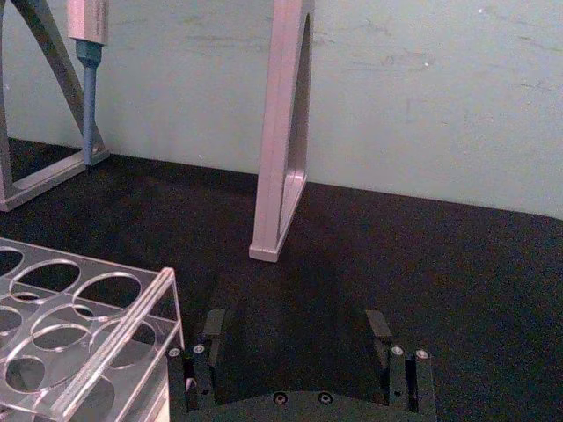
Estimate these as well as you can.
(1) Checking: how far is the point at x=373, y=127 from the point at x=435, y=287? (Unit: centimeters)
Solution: 20.1 cm
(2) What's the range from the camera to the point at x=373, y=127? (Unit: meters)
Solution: 0.406 m
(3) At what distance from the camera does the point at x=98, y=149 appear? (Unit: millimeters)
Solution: 464 mm
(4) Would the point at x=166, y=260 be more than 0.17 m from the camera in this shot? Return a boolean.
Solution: true
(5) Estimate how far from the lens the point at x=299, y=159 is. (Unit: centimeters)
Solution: 41.0 cm
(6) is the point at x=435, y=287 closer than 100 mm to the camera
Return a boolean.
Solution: false
